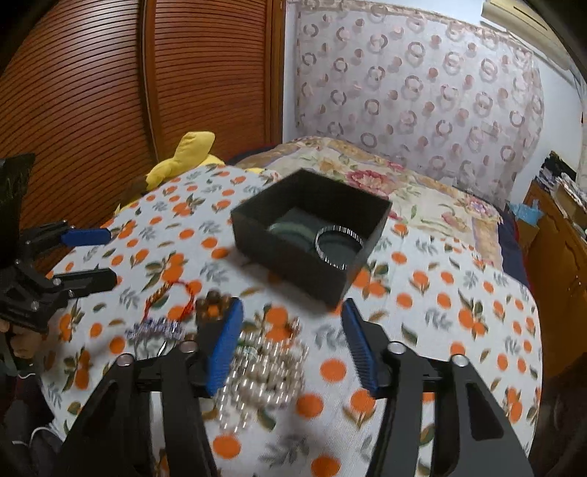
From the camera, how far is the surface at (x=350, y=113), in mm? 1729 mm
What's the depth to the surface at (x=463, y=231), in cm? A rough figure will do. 76 cm
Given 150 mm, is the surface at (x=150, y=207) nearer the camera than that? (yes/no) no
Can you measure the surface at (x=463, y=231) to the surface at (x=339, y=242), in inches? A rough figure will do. 33 in
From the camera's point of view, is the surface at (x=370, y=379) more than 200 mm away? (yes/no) no
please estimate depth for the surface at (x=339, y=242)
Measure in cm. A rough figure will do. 26 cm
